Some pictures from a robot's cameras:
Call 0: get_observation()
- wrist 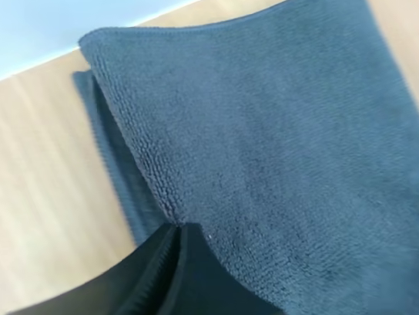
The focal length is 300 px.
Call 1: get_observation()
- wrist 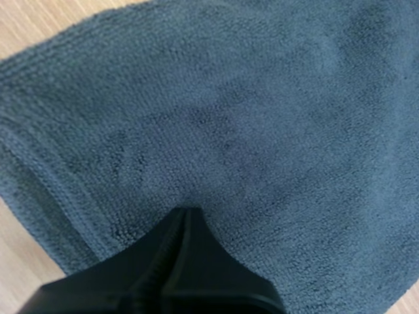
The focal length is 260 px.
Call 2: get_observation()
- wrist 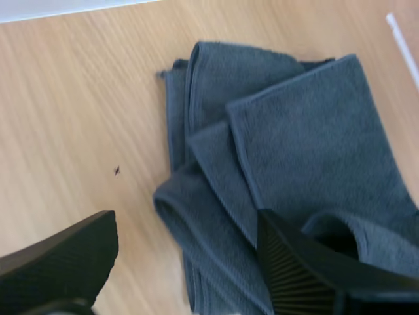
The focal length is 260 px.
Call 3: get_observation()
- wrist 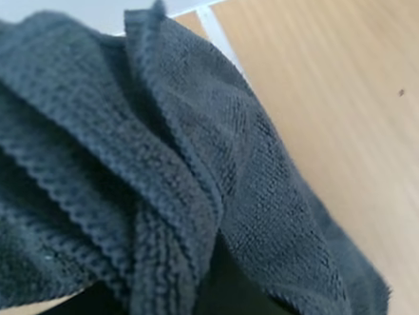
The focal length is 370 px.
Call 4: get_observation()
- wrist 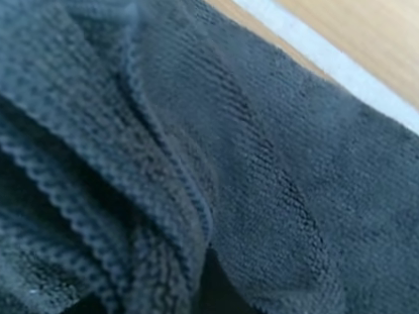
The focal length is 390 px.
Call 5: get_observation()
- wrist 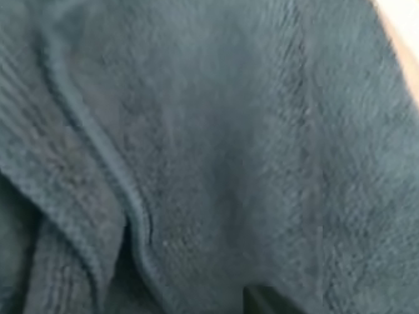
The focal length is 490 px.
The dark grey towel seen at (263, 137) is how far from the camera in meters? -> approx. 0.163 metres
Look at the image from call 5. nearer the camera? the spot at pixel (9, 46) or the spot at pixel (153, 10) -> the spot at pixel (9, 46)
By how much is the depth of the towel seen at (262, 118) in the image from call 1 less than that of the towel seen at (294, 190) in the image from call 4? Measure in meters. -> 0.023 metres
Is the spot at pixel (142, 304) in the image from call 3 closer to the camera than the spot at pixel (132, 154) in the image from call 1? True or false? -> true
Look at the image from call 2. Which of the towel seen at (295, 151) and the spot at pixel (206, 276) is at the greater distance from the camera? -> the towel seen at (295, 151)
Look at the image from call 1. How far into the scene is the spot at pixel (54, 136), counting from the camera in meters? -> approx. 0.110 metres
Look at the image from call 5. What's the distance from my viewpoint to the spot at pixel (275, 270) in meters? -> approx. 0.153 metres
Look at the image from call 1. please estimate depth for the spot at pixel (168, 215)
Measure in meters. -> approx. 0.110 metres
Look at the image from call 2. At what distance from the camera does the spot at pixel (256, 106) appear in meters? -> approx. 0.189 metres
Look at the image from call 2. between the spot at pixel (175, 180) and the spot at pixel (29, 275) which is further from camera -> the spot at pixel (175, 180)
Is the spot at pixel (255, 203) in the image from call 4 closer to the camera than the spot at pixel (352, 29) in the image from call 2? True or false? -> true
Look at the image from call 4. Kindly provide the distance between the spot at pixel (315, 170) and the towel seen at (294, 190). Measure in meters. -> approx. 0.012 metres
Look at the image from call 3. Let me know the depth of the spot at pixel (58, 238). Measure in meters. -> approx. 0.089 metres
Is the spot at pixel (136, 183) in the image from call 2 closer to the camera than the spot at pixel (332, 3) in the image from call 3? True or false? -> true
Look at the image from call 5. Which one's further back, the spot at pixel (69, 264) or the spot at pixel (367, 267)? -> the spot at pixel (367, 267)
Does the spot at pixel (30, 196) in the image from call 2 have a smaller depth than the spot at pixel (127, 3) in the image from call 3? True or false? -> true
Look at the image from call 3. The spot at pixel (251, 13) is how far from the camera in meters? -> approx. 0.271 metres
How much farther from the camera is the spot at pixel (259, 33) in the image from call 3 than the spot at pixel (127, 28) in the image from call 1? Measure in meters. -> 0.153 metres
